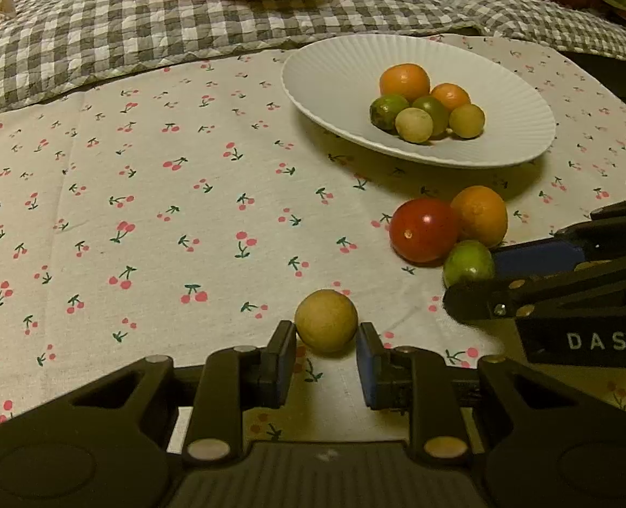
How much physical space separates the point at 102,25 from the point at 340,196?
320mm

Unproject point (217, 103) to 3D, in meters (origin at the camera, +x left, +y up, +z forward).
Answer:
(0.078, 0.121, 0.304)

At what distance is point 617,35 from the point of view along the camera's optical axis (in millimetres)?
542

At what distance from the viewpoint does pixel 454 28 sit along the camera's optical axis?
0.416 meters

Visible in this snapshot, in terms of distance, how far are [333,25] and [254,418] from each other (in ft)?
1.290

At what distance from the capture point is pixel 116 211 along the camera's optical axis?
23.2cm

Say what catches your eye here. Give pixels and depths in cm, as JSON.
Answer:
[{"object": "grey checked blanket", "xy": [127, 31], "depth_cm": 33.2}, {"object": "small tan fruit", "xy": [325, 329], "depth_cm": 15.4}, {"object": "cherry-print tablecloth", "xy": [127, 209], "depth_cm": 23.3}, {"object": "green fruit", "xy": [468, 264], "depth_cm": 18.7}]

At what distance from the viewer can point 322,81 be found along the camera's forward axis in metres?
0.295

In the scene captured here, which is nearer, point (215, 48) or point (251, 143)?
point (251, 143)

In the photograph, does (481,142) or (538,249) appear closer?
(538,249)

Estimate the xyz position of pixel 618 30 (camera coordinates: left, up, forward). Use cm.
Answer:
(-64.1, 46.4, 56.2)

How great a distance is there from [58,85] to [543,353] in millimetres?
434

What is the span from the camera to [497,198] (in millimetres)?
207

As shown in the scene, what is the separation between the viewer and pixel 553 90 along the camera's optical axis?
14.87 inches

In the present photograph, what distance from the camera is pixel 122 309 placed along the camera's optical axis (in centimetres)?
18.8

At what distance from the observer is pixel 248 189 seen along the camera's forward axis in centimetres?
24.4

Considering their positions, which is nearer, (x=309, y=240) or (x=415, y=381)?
(x=415, y=381)

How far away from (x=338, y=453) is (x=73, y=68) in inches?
16.21
